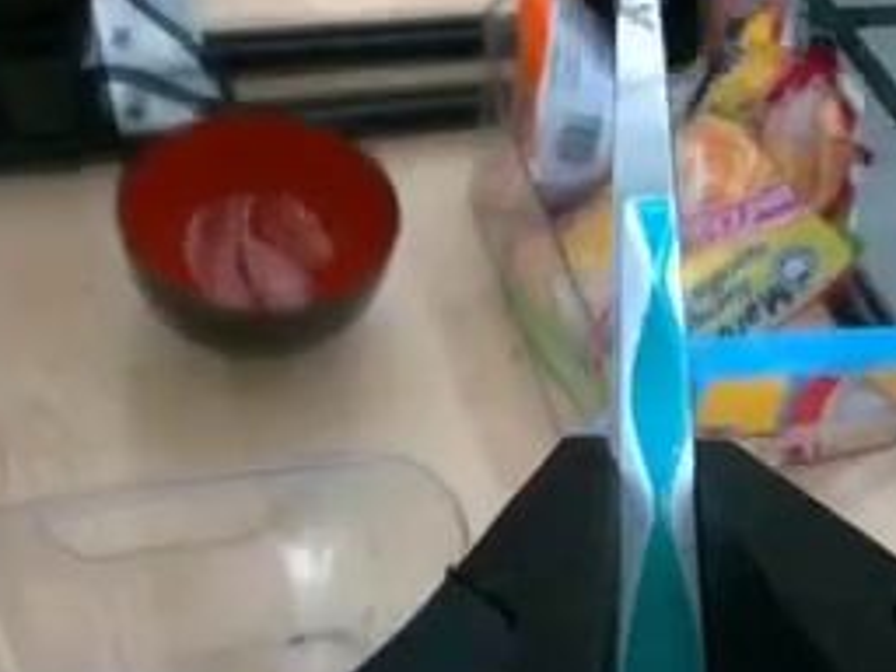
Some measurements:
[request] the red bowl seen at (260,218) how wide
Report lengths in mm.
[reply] 111 mm.
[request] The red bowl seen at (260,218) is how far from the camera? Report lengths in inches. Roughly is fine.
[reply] 19 in.
